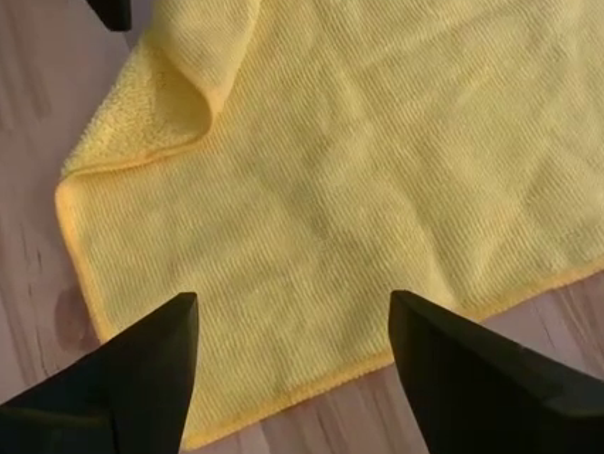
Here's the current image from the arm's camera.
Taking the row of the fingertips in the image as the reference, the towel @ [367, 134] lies above it.
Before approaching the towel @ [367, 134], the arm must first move 4.3 cm to the right and 2.3 cm up.
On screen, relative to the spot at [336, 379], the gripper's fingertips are higher.
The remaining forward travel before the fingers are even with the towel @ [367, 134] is 12.5 cm.
